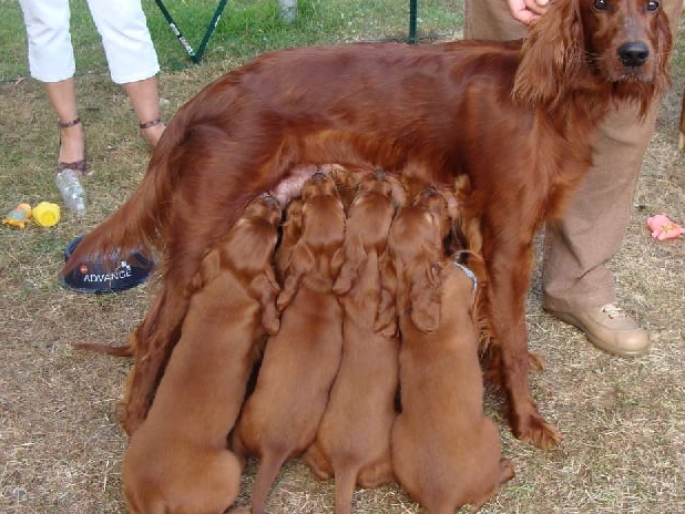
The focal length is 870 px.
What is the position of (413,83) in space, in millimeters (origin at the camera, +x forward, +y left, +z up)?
(2648, -216, 525)

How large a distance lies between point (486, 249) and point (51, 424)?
151 cm

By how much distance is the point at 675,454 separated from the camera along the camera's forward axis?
8.98ft

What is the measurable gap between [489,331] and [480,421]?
18.3 inches

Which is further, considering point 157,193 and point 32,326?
point 32,326

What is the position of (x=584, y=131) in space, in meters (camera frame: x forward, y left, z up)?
(2.68, -0.74, 0.38)

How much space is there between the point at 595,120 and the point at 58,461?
1954 millimetres

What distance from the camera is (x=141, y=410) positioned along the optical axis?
2727mm

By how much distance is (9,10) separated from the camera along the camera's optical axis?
24.2 ft

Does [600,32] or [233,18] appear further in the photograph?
[233,18]

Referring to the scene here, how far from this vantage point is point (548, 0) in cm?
268

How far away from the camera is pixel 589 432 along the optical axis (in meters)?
2.83

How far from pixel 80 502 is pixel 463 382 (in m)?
1.16

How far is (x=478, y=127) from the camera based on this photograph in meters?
2.62

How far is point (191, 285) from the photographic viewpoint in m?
2.69

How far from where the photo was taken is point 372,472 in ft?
7.93

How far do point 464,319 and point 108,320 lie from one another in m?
1.52

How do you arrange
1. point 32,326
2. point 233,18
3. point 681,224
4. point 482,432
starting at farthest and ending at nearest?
point 233,18 → point 681,224 → point 32,326 → point 482,432

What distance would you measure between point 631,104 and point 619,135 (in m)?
0.34

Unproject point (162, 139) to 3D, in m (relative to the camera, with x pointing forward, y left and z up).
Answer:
(2.73, 0.57, 0.37)

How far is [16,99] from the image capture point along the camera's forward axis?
558cm

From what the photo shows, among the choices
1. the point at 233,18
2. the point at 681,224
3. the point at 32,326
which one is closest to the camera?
the point at 32,326

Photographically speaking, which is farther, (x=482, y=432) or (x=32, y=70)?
(x=32, y=70)
